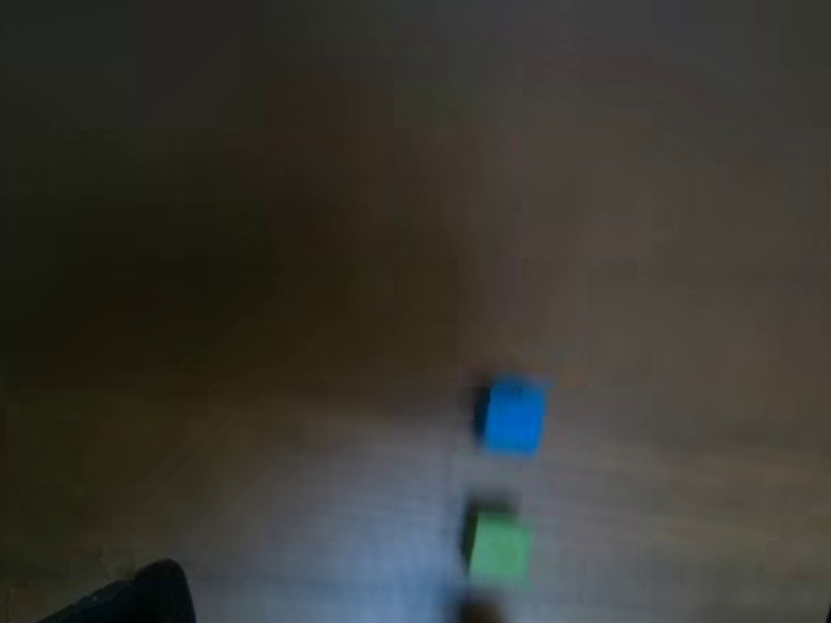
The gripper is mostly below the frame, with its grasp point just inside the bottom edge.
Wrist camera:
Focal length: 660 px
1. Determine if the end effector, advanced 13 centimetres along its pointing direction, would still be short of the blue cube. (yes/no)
yes
